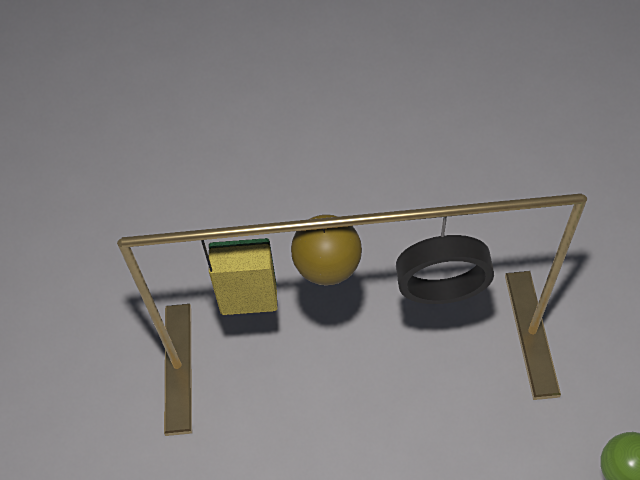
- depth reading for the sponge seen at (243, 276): 839 mm
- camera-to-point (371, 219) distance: 773 mm
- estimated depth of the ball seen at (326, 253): 786 mm
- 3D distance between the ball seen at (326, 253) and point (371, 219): 52 mm
